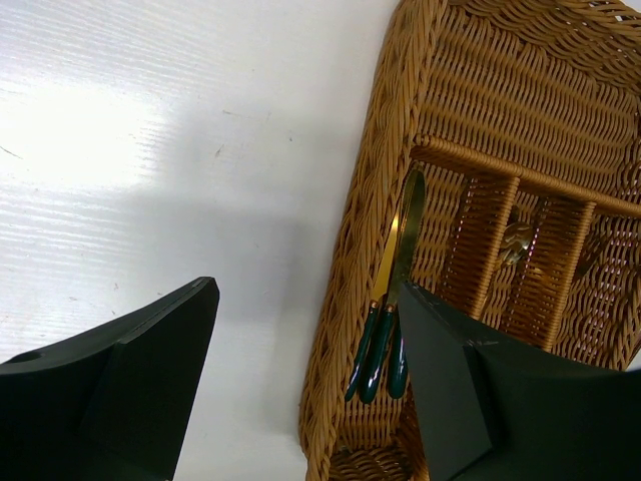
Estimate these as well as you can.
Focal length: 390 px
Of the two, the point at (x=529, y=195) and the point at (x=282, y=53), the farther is the point at (x=529, y=195).
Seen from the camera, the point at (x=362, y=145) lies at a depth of 0.285 m.
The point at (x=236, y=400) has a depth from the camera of 0.300 m.
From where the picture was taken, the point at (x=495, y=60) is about 0.307 m away.
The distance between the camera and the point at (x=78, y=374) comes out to 0.067 m.
